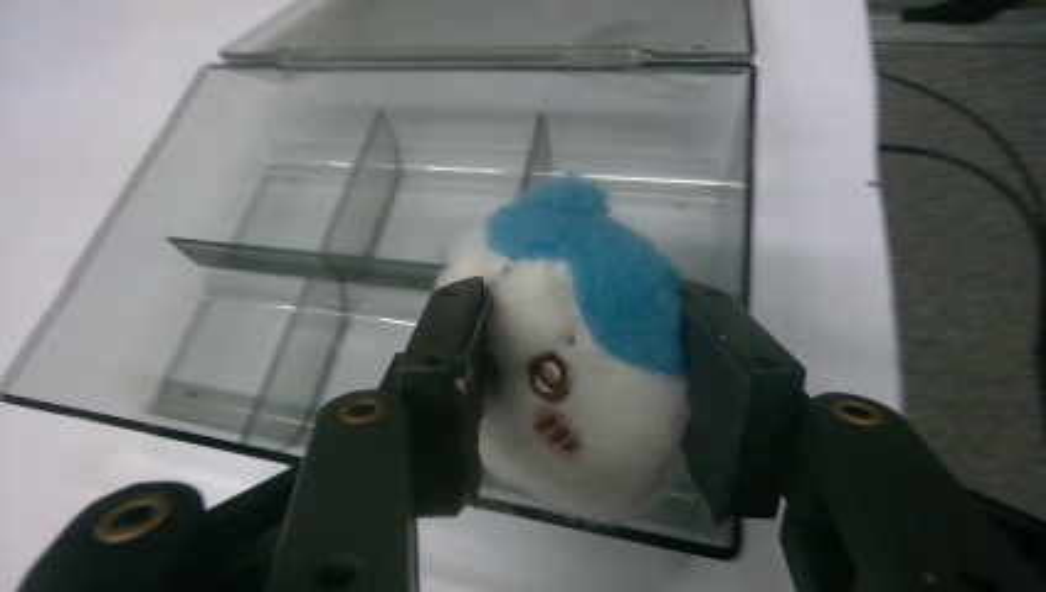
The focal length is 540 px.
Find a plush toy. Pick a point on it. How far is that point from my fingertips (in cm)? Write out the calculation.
Where the fingertips would meet: pixel (564, 326), depth ≈ 11.2 cm
Plush toy: pixel (585, 393), depth ≈ 9.0 cm
Ahead = object depth − fingertip depth = 9.0 − 11.2 = -2.2 cm
Right of the fingertips ≈ 0.2 cm
Down from the fingertips ≈ 1.0 cm
Total distance = √(ahead² + right² + down²) = √((-2.2)² + 0.2² + 1.0²) = 2.4 cm
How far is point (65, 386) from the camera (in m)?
0.153
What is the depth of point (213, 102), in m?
0.191
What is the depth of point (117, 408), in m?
0.170
